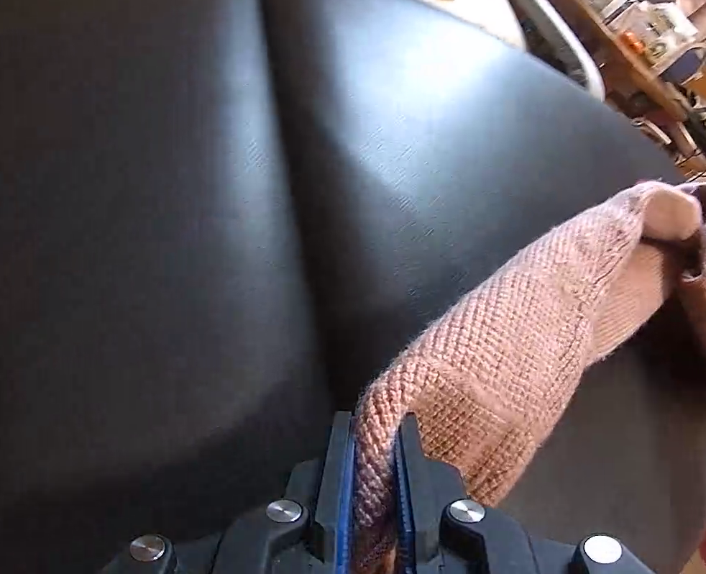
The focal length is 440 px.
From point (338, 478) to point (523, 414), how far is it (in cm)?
7.0

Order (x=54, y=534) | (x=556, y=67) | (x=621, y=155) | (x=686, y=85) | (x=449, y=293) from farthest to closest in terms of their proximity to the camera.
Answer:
1. (x=686, y=85)
2. (x=556, y=67)
3. (x=621, y=155)
4. (x=449, y=293)
5. (x=54, y=534)

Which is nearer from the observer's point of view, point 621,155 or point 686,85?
point 621,155

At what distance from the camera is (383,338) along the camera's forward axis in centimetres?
17.3

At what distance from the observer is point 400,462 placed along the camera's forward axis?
0.098m

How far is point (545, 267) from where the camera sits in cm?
15.3

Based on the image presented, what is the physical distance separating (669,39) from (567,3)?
45.7 centimetres

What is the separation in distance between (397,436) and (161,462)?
0.074 meters

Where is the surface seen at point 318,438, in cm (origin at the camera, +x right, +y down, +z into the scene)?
(-1.3, 5.3, 14.8)

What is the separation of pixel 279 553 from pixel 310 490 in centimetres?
1.9

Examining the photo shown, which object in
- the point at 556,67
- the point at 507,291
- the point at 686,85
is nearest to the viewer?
the point at 507,291

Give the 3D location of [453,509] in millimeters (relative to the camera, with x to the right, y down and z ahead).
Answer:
(20, 44, 78)

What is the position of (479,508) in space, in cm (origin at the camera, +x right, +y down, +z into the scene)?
(2.5, 4.5, 7.8)

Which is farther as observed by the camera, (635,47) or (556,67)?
(635,47)

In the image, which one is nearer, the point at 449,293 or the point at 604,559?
the point at 604,559

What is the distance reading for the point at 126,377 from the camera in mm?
126

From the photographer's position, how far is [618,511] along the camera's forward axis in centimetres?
20.0

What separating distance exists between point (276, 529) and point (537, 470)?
0.153 metres

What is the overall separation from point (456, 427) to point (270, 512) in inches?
2.56

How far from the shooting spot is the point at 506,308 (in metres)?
0.140

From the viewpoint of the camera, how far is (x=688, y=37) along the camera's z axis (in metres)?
1.035

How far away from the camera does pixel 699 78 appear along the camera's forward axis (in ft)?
4.796

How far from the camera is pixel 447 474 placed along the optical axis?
9.3cm
